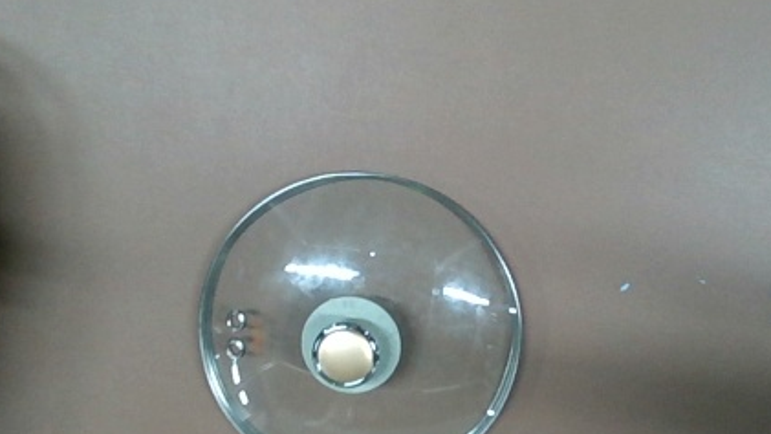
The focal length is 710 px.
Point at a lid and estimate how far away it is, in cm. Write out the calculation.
Location: (359, 310)
Endpoints: (200, 329), (521, 329)
Span in pixels = 521 - 200 = 321 px
Actual span ≈ 24.2 cm
Distance = focal length * actual span / span in pixels = 710 * 24.2 / 321 = 53.5 cm
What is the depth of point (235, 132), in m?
0.519
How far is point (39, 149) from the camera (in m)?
0.530
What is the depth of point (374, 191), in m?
0.518
